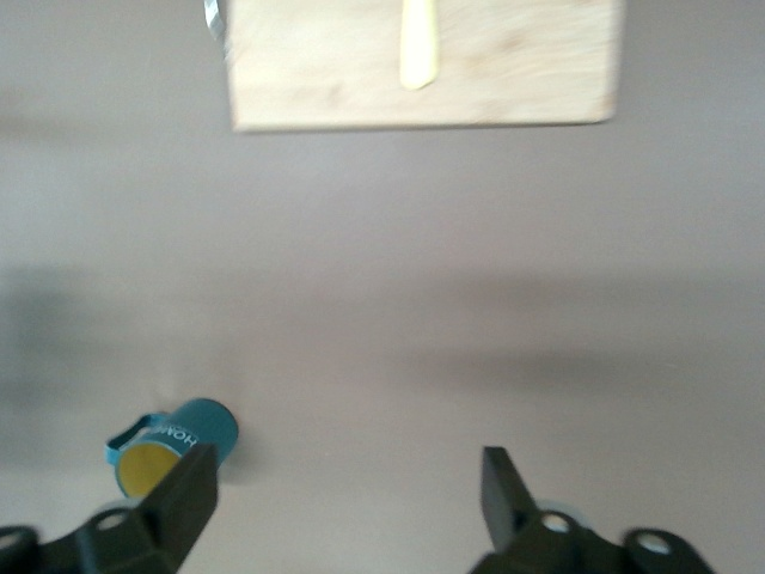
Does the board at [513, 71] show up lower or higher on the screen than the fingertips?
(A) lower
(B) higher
(B) higher
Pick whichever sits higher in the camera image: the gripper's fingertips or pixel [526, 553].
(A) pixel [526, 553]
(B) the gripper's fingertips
(B) the gripper's fingertips
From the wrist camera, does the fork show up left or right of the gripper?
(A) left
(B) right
(B) right
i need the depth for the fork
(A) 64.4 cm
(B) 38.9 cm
(B) 38.9 cm
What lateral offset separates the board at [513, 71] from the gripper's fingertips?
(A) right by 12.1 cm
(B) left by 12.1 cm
(A) right by 12.1 cm
